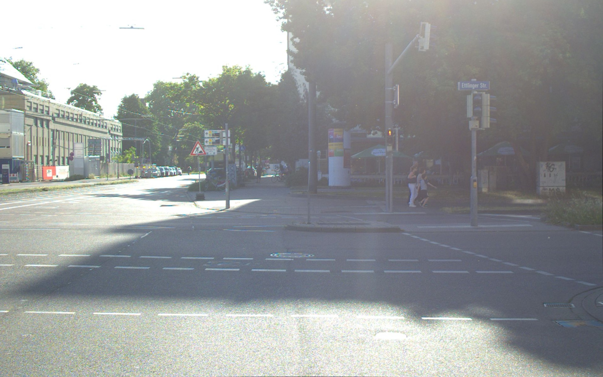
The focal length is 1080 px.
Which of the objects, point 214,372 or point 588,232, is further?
point 588,232

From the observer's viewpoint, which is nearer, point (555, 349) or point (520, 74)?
point (555, 349)

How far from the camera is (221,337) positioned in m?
10.1

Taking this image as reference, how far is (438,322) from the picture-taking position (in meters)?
11.3

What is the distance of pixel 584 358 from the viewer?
30.4ft

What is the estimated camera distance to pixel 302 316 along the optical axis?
11.6 m

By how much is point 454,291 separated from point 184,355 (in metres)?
6.04

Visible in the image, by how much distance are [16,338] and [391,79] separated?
36624 mm

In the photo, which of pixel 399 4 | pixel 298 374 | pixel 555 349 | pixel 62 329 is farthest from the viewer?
pixel 399 4

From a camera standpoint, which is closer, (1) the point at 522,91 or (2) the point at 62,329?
(2) the point at 62,329

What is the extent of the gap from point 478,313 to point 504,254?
294 inches

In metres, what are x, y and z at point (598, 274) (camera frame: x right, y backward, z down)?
(4.54, -16.34, 1.35)

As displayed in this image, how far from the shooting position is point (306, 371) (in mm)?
8512

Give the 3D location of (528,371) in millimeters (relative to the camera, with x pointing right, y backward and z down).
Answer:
(1873, -8814, 1516)

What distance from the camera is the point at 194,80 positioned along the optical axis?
7867cm

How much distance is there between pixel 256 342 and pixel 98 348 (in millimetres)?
1406

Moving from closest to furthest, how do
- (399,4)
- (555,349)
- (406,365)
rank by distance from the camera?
(406,365), (555,349), (399,4)

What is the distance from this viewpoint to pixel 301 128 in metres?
72.8

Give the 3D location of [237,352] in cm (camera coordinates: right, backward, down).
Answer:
(-53, -920, 142)

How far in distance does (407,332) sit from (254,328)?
4.94 feet

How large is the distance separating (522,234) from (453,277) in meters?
8.02

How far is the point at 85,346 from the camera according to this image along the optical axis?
9393 millimetres

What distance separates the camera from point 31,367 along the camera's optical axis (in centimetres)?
837
